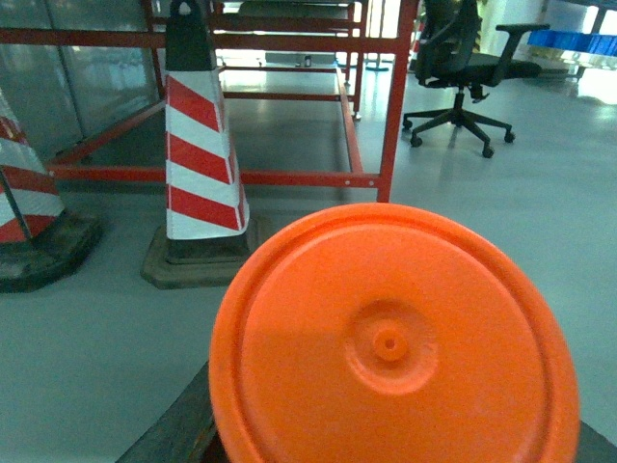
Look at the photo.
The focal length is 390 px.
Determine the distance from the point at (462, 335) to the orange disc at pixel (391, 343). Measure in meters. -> 0.011 meters.
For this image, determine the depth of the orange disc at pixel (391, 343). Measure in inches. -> 2.5 inches.
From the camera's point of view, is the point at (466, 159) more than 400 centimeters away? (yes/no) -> No.
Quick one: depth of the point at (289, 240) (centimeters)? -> 6.5 centimeters.
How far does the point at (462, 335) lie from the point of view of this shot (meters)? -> 0.063 meters.
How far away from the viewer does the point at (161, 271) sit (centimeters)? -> 103.8 centimeters.
